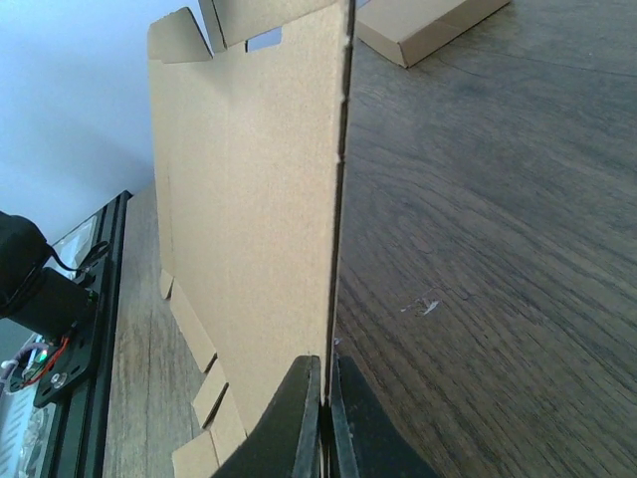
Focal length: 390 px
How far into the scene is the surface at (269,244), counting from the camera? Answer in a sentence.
The camera is separated from the surface at (269,244) by 13.8 cm.

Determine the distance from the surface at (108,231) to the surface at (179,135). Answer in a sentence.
The surface at (108,231) and the surface at (179,135) sit about 41.6 cm from each other.

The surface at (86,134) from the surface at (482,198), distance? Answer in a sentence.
The estimated distance from the surface at (482,198) to the surface at (86,134) is 61.9 cm.

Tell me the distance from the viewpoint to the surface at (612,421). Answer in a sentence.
The surface at (612,421) has a depth from the camera of 15.8 cm.

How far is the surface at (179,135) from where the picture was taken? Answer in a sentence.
The surface at (179,135) has a depth from the camera of 25.1 cm.

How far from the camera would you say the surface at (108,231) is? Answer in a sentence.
The estimated depth of the surface at (108,231) from the camera is 59.3 cm.

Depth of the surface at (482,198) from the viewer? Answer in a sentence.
From the lens, the surface at (482,198) is about 26.7 cm away.

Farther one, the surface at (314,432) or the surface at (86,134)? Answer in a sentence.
Comparing how far the surface at (314,432) and the surface at (86,134) are from the camera, the farther is the surface at (86,134).

